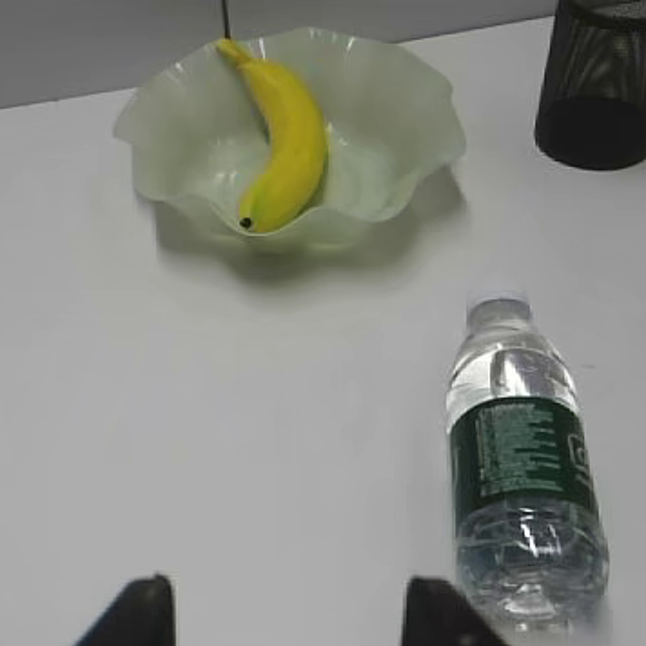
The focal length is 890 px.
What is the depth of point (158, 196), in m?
0.529
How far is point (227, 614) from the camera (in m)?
0.389
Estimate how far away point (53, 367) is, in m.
0.496
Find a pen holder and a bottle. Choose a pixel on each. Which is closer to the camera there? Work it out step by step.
Pen holder: pixel (610, 82), depth ≈ 54.0 cm
Bottle: pixel (519, 463), depth ≈ 36.3 cm
Compare the depths: 36.3 < 54.0
Closer to the camera: bottle
